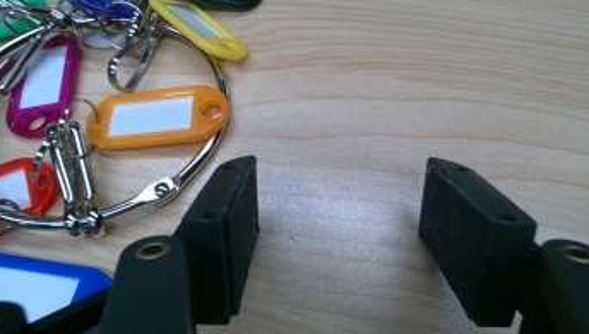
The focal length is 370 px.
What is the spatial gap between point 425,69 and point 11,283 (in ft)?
0.49

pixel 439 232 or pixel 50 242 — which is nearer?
pixel 439 232

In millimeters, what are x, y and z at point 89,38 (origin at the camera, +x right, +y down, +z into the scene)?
(-81, -51, 150)

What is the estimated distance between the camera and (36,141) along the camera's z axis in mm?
131

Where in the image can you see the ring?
(83, 151)

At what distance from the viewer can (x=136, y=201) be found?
0.362 feet

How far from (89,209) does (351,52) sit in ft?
0.35

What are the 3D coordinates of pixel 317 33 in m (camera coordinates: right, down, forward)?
(0.010, -0.054, 0.151)

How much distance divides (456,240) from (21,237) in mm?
122

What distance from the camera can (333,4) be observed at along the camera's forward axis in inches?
6.26

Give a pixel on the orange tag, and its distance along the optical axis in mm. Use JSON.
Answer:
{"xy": [154, 115], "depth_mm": 128}

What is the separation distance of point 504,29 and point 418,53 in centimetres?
3.9

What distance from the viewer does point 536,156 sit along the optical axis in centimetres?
12.3

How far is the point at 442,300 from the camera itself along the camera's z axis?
10.3cm

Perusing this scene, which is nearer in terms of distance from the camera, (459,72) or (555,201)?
(555,201)

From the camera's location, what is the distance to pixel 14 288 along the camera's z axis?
103 millimetres

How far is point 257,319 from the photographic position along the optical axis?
10.2cm

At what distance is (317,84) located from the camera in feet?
0.45
